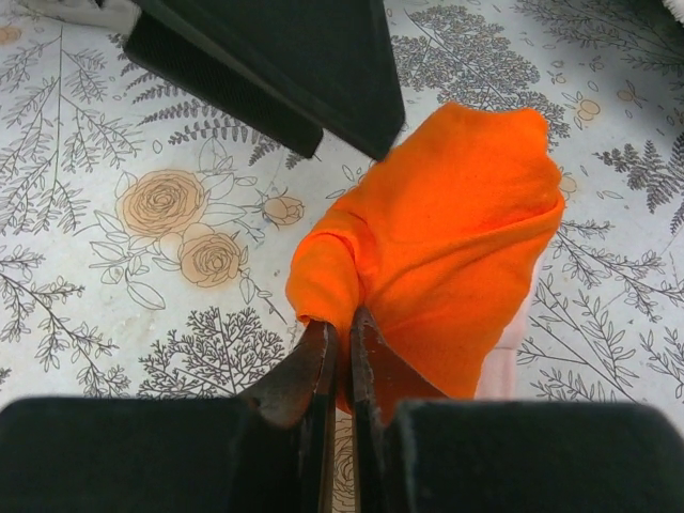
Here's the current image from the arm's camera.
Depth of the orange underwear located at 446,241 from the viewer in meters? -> 0.132 m
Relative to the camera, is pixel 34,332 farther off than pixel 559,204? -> yes
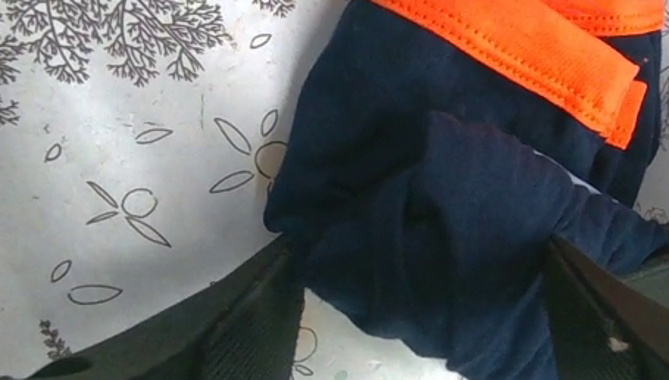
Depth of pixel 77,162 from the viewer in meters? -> 0.141 m
